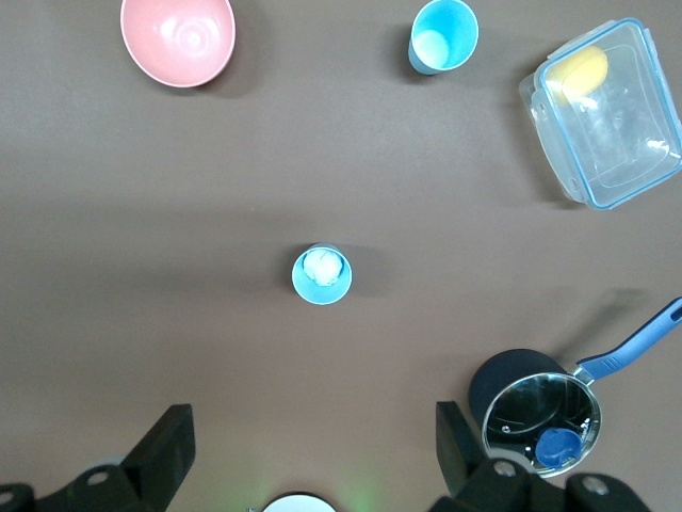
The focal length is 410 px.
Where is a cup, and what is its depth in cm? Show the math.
Pixel: (443, 37)
Opposite edges: (410, 37), (477, 37)
Size in pixels = 477 − 410 = 67 px
Real size ≈ 8.3 cm
Depth = focal length × real size / size in pixels = 410 × 8.3 / 67 = 50.8 cm
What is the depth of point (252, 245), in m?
0.60
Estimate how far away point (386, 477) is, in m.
0.70
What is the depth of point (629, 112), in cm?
52.0
